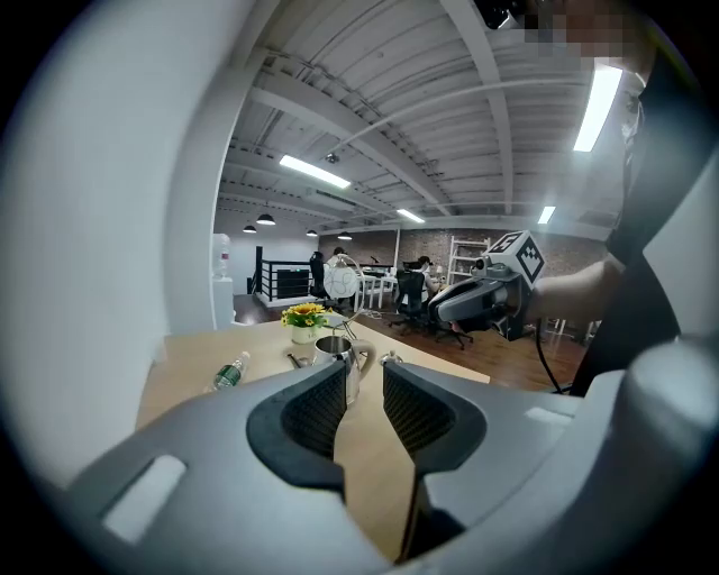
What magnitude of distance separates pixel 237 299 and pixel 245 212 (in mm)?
3120

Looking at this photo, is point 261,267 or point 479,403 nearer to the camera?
point 479,403

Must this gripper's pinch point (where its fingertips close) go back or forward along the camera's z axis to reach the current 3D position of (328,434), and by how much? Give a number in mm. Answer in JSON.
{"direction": "back", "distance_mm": 26}

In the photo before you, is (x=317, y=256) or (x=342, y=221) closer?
(x=317, y=256)

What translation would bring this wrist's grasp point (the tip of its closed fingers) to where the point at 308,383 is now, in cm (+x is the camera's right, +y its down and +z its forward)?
(-3.5, -0.2, -3.2)

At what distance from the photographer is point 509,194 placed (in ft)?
7.999

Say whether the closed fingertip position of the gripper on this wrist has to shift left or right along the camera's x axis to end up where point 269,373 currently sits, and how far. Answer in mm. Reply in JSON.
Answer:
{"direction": "left", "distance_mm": 315}

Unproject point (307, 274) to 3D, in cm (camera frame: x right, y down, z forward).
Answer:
(-137.8, -24.0, 419.0)

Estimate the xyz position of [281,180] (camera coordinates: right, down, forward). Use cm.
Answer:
(-198.5, -257.9, 359.9)

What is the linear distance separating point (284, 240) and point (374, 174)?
382.6 cm

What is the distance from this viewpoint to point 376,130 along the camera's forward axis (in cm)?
187.2

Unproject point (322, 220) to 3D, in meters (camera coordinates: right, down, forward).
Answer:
(-1.324, -2.183, 5.556)

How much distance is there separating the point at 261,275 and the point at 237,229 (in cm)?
248.0

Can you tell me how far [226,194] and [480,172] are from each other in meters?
5.962

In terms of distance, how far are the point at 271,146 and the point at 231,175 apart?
1.865m

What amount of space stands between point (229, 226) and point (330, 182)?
171.59 inches

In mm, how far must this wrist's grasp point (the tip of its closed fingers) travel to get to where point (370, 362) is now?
426

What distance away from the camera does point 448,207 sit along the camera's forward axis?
4.067m

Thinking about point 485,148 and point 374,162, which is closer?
point 485,148

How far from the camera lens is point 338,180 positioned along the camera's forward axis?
2.470 m

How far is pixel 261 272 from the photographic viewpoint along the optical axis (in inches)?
150.99

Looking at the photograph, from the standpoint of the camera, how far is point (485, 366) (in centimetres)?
175.9

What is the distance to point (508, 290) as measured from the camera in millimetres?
194

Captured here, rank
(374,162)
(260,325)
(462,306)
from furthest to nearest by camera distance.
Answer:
(374,162) > (260,325) > (462,306)

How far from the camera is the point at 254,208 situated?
4872 millimetres

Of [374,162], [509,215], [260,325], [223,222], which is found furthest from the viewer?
[223,222]

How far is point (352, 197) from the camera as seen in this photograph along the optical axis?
4.045 metres
